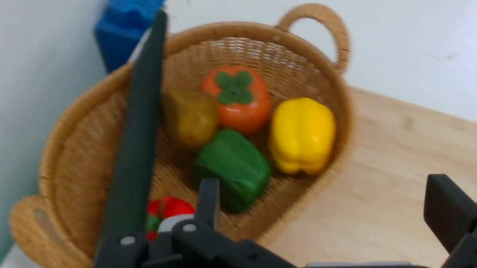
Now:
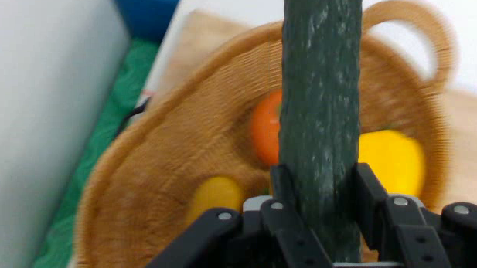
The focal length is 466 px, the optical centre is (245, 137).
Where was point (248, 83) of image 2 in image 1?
[199, 74]
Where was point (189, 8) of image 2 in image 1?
hidden
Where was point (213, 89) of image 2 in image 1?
[169, 72]
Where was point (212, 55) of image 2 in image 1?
[169, 42]
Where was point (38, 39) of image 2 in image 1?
[29, 50]
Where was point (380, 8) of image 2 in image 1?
[297, 10]
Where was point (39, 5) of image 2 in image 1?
[35, 22]
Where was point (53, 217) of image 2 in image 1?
hidden
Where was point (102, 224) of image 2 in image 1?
[64, 161]
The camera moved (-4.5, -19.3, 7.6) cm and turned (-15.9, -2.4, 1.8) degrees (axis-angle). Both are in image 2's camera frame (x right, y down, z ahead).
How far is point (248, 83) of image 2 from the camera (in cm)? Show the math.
Same point in image 1: (199, 74)
Lens distortion: small
Without the rotation = (199, 74) rotated by (15.9, 2.4, -1.8) degrees = (212, -65)
Disparity in y = -65 - 83 = -148 px
Pixels from centre = -65 - 137 = -202 px
Depth = (focal length * move down - pixels from centre * move ahead) / disparity = (466 * (-19.3) - (-202) * 7.6) / (-148) = (-8993.8 - (-1535.2)) / (-148) = -7458.6 / (-148) = 50.4 cm
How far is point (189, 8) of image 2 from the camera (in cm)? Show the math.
Same point in image 1: hidden, so can't triangulate
Estimated depth ≈ 58.3 cm
